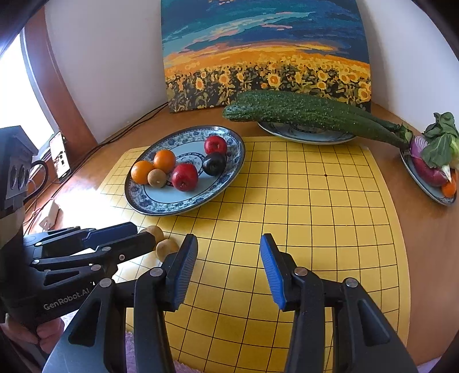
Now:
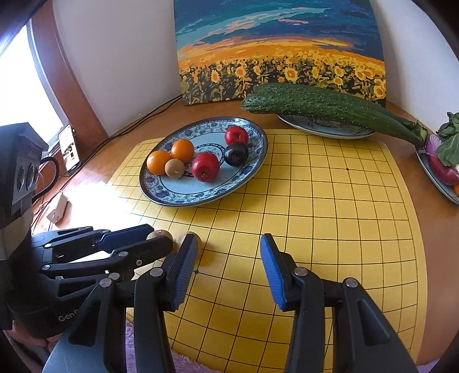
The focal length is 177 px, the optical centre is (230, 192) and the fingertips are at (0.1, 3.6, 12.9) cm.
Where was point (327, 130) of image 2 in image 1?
[307, 136]
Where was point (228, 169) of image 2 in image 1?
[206, 178]
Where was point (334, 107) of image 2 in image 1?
[313, 113]
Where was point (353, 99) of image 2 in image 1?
[334, 103]
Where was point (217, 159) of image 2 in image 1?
[195, 169]
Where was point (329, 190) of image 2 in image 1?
[305, 197]
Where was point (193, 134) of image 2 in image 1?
[176, 143]
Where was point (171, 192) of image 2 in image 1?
[153, 201]
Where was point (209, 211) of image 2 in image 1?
[188, 220]
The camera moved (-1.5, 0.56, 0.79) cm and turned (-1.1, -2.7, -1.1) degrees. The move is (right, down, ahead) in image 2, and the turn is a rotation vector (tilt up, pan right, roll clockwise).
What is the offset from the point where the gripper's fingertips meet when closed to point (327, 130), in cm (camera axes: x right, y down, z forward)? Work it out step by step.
Same point in image 1: (307, 136)
Lens distortion: too large to triangulate
Depth by eye: about 21.6 cm
Right of the camera: about 14.0 cm
Down from the camera: about -9.0 cm
Offset = (right, down, depth) - fingertips = (14.0, -9.0, 21.6) - (0.1, 3.6, 12.9) = (13.9, -12.6, 8.7) cm
Between the fingers? no
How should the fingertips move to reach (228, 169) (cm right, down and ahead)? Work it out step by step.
Same point in image 1: (206, 178)
Lens distortion: small
Corrected for the turn = (206, 178) rotated by (1.1, 2.7, 1.1) degrees = (215, 174)
Shift in x = 215 - 228 = -13 px
Pixels from centre = 215 - 230 = -15 px
Depth = (focal length * move right - pixels from centre * move ahead) / shift = (177 * (-1.5) - (-15) * 0.79) / (-13) = (-265.5 - (-11.85)) / (-13) = -253.65 / (-13) = 19.5 cm
Right of the camera = (x - centre x) * depth / focal length = (228 - 230) * 19.5 / 177 = -0.2 cm
Down from the camera = (y - centre y) * depth / focal length = (169 - 192) * 19.5 / 177 = -2.5 cm
Offset = (right, down, depth) - fingertips = (-0.2, -2.5, 19.5) - (0.1, 3.6, 12.9) = (-0.3, -6.1, 6.6) cm
Between the fingers? no
